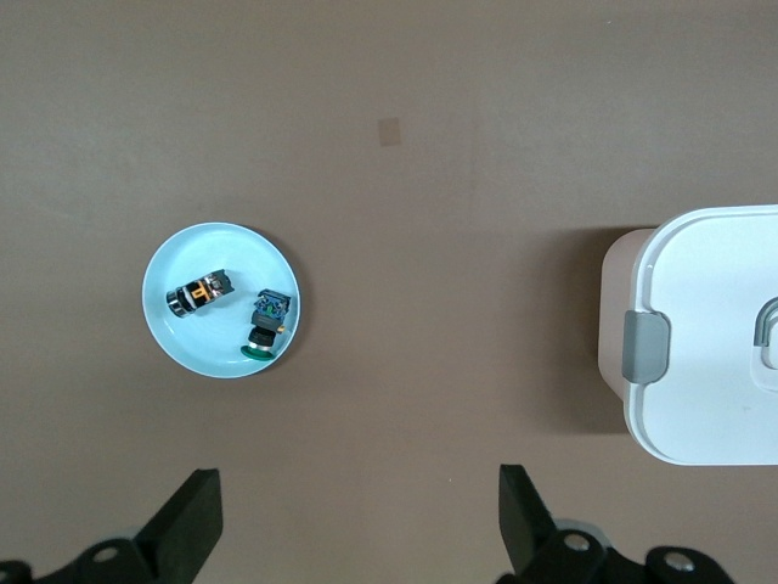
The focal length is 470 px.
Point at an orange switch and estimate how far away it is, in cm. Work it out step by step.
Location: (201, 292)
Edge pixels: (169, 307), (229, 279)
Span in pixels = √((229 − 169)² + (307 − 279)²) = 66 px
True span ≈ 7.2 cm
Depth = focal length × true span / span in pixels = 470 × 7.2 / 66 = 51.3 cm
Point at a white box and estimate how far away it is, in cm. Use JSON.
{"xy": [711, 335], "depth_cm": 40.7}
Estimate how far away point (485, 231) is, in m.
0.546
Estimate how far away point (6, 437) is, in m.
0.598
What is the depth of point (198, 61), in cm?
51.8
